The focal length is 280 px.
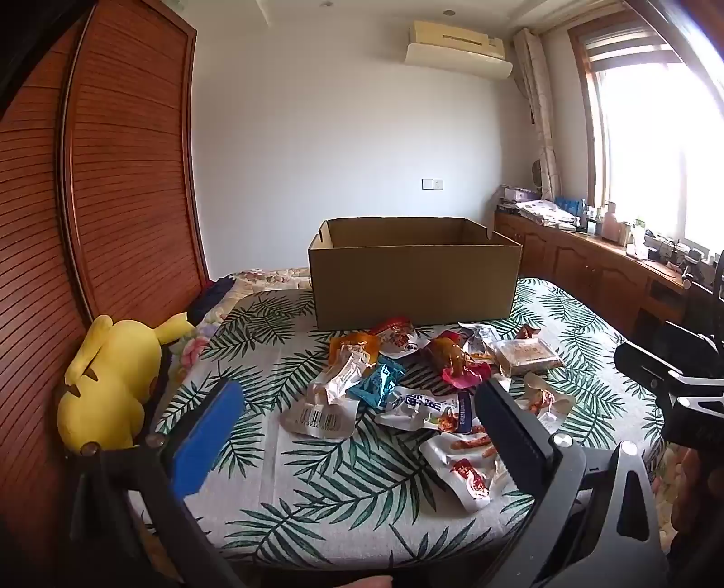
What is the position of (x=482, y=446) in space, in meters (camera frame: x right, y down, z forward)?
(0.102, 0.122, 0.192)

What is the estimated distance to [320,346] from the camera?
1.200 ft

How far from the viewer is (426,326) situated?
1.311 feet

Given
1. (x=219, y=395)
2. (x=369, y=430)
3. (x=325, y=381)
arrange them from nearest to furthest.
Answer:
1. (x=219, y=395)
2. (x=369, y=430)
3. (x=325, y=381)

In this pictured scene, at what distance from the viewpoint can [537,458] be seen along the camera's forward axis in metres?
0.055

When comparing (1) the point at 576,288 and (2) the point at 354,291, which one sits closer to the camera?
(2) the point at 354,291

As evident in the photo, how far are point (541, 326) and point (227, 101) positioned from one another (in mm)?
2384

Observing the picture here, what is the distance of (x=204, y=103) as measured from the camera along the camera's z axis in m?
1.546

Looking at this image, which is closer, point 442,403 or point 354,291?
point 442,403

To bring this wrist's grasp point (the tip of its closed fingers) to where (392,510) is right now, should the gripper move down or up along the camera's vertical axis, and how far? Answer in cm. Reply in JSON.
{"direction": "down", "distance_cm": 12.0}

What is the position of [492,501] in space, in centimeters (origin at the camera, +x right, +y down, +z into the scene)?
(10.2, 15.5, 15.4)

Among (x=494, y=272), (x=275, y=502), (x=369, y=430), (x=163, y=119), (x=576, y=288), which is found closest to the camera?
(x=275, y=502)

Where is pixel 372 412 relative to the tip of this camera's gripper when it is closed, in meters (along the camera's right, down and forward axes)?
(0.013, 0.075, 0.127)

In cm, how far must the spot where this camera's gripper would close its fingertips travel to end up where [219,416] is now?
6.8

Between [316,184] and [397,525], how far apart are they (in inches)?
82.77

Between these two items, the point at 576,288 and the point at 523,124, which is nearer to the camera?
the point at 576,288

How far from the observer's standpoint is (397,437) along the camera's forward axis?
22.8 cm

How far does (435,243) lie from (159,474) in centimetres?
59.2

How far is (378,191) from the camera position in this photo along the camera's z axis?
6.592 ft

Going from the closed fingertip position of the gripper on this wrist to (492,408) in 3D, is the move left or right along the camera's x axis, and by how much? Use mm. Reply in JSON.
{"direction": "right", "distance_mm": 48}

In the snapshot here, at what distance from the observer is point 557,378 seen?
0.877 feet

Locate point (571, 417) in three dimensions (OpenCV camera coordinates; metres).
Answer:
(0.223, 0.124, 0.209)

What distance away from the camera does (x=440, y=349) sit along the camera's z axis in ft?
0.967

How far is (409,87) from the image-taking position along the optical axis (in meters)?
1.661

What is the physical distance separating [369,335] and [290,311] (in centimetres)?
16.6

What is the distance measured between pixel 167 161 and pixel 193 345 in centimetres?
75.8

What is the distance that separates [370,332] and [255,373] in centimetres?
16.3
